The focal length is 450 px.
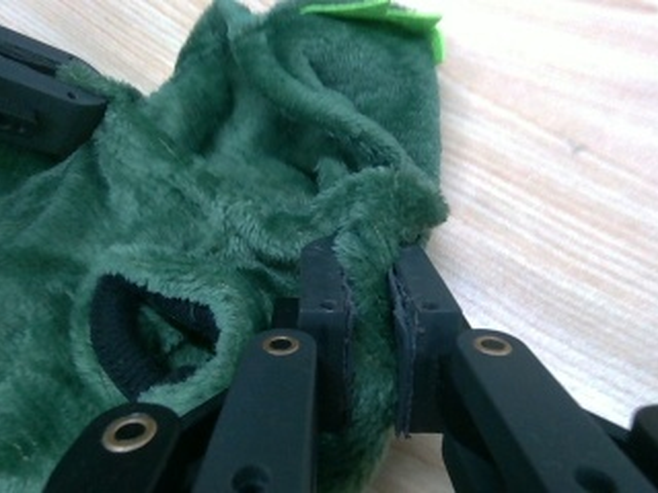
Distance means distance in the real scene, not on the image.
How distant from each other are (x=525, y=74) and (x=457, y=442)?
120 millimetres

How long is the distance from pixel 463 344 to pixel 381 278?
0.023 meters

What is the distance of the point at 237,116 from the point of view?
0.130 m

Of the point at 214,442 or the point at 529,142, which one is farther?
the point at 529,142

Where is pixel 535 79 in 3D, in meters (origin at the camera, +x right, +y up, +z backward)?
(0.065, 0.053, -0.142)

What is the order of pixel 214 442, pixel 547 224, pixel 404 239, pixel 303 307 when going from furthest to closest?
pixel 547 224
pixel 404 239
pixel 303 307
pixel 214 442

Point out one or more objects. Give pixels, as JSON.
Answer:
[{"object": "bright green tag", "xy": [379, 11]}]

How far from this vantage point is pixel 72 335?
9.4 cm

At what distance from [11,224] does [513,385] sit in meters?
0.117

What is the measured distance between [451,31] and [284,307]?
0.404ft

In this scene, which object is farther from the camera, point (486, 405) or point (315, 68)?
point (315, 68)

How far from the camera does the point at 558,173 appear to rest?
0.419ft

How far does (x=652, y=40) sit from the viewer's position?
141 millimetres

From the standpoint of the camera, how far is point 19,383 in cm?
8.9

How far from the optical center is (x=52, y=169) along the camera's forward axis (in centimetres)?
12.5

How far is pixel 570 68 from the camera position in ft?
0.465

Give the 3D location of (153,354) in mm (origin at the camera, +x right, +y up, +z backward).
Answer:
(-37, -22, -92)

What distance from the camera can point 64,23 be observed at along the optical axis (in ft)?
0.631
